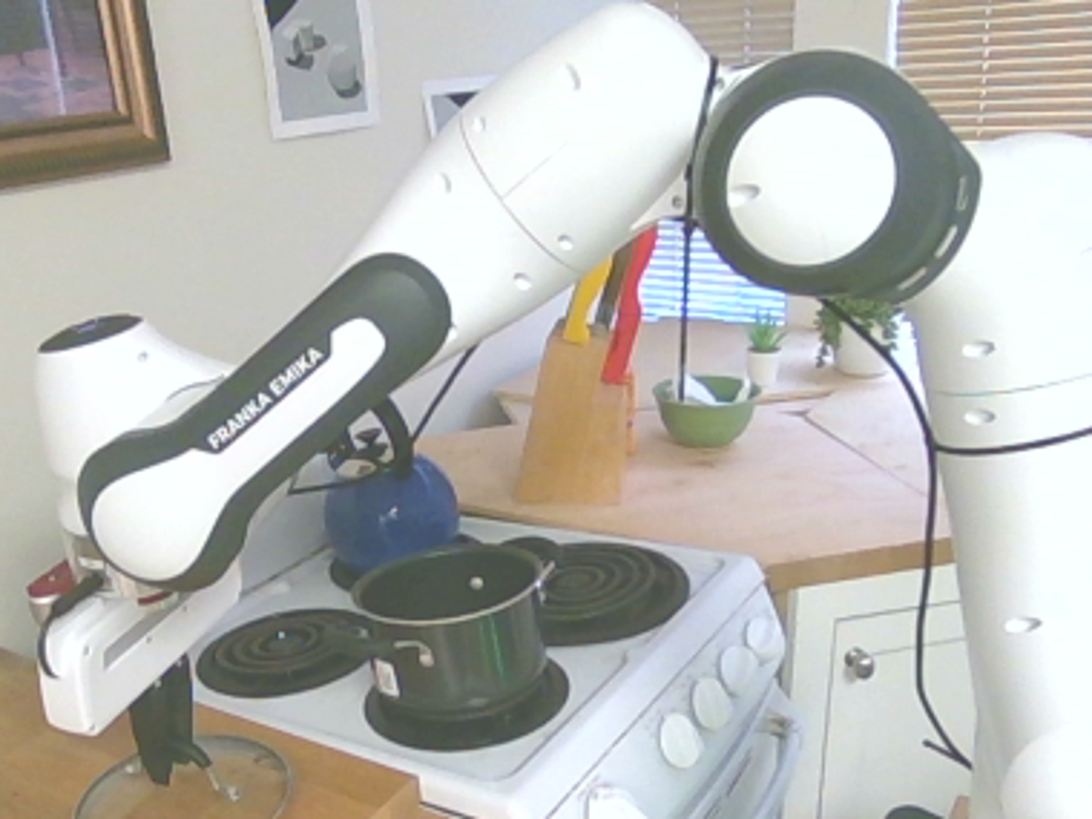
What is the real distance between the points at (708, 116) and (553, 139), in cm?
7.7
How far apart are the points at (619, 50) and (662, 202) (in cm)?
7.9
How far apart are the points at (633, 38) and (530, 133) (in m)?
0.064
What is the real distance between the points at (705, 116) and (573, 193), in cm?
7.3
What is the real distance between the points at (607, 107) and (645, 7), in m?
0.055
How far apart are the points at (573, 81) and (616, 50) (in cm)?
2.4
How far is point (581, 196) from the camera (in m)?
0.580
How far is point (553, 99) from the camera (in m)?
0.568
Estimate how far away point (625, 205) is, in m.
0.587
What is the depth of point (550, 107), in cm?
56.9
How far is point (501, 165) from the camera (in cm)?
58.2
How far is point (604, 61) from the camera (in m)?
0.558
